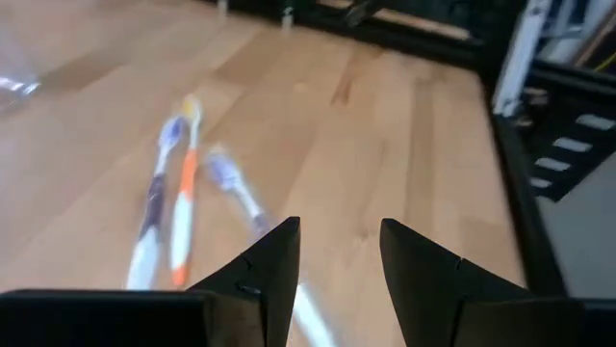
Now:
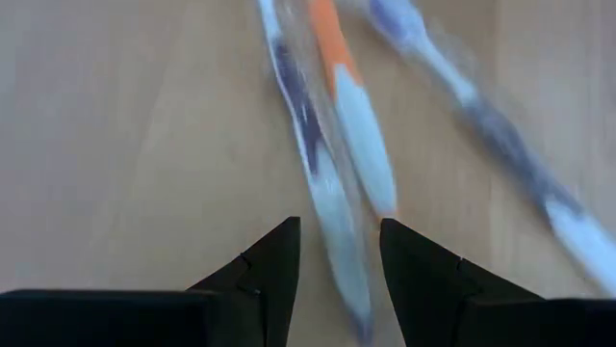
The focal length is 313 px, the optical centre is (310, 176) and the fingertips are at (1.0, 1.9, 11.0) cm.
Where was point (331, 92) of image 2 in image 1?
[173, 204]
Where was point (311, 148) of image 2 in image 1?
[145, 229]
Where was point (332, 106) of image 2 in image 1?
[171, 211]
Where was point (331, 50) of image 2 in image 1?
[184, 183]
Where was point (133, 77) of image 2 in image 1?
[69, 182]
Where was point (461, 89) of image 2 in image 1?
[254, 209]
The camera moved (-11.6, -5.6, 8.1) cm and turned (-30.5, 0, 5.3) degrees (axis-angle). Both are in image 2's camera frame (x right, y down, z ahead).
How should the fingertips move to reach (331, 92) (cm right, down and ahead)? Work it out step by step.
Same point in image 1: (173, 204)
Lens distortion: small
Without the rotation = (173, 204) rotated by (30.5, 0, -5.3) degrees = (156, 42)
Disparity in x = 156 - 331 = -175 px
Pixels from centre = 156 - 310 = -154 px
Depth = (focal length · move right - pixels from centre · move ahead) / disparity = (313 · (-11.6) - (-154) · 8.1) / (-175) = (-3630.8 - (-1247.4)) / (-175) = -2383.4 / (-175) = 13.6 cm
Right of the camera = (x - centre x) · depth / focal length = (331 - 310) · 13.6 / 313 = 0.9 cm
Down from the camera = (y - centre y) · depth / focal length = (92 - 176) · 13.6 / 313 = -3.6 cm
Offset = (right, down, depth) - fingertips = (0.9, -3.6, 13.6) - (1.0, 1.9, 11.0) = (-0.1, -5.5, 2.6) cm
Would the fingertips close on that exact spot? no
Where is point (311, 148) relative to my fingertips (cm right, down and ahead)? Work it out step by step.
Same point in image 1: (145, 229)
Lens distortion: small
Without the rotation = (145, 229) rotated by (30.5, 0, -5.3) degrees = (136, 73)
Disparity in x = 136 - 311 = -175 px
Pixels from centre = 136 - 310 = -174 px
Depth = (focal length · move right - pixels from centre · move ahead) / disparity = (313 · (-11.6) - (-174) · 8.1) / (-175) = (-3630.8 - (-1409.4)) / (-175) = -2221.4 / (-175) = 12.7 cm
Right of the camera = (x - centre x) · depth / focal length = (311 - 310) · 12.7 / 313 = 0.0 cm
Down from the camera = (y - centre y) · depth / focal length = (148 - 176) · 12.7 / 313 = -1.1 cm
Offset = (right, down, depth) - fingertips = (0.0, -1.1, 12.7) - (1.0, 1.9, 11.0) = (-1.0, -3.0, 1.7) cm
Would the fingertips close on that exact spot? no
